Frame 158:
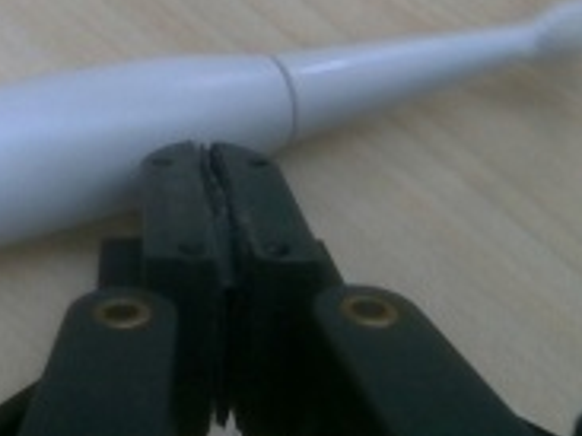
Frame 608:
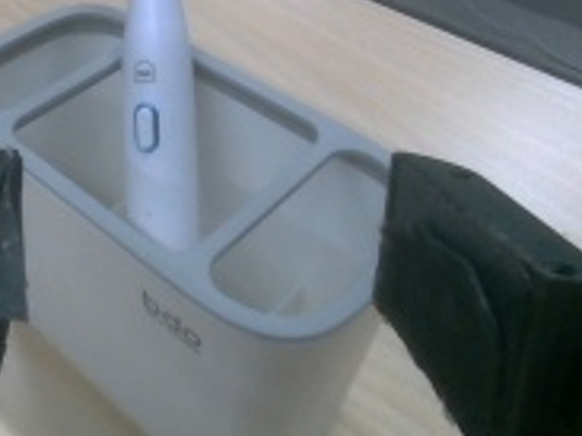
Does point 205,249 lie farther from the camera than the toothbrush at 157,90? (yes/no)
no
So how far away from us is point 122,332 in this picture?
8.2 in
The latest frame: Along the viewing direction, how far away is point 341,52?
17.2 in
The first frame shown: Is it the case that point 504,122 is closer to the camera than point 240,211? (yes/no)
no
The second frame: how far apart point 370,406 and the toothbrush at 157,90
5.8 in
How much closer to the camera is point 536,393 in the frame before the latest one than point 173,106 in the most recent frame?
3.0 in
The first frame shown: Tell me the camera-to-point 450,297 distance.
5.5 in
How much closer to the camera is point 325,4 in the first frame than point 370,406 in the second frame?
5.2 in
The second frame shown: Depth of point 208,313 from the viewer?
6.5 in
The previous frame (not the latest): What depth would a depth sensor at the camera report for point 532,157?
6.1 in
